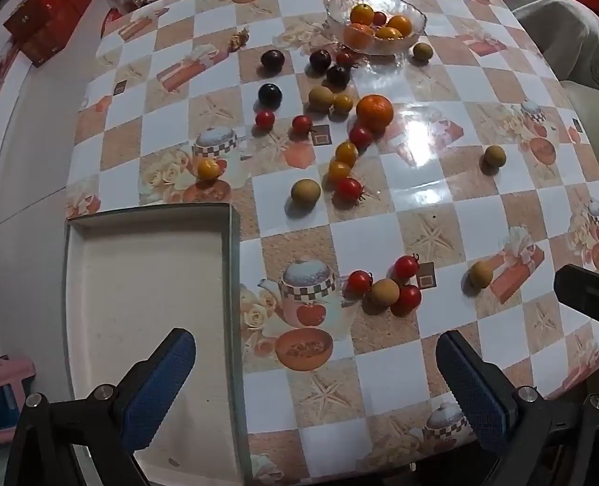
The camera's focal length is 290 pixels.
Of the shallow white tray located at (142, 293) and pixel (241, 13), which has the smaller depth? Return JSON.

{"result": "shallow white tray located at (142, 293)"}

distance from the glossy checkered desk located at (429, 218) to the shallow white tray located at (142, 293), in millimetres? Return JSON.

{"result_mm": 303}

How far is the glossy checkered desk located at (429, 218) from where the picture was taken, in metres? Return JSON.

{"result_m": 0.27}

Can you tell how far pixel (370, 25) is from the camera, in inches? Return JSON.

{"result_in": 12}

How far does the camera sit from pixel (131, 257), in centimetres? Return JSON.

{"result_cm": 28}

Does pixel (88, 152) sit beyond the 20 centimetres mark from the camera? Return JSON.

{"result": true}

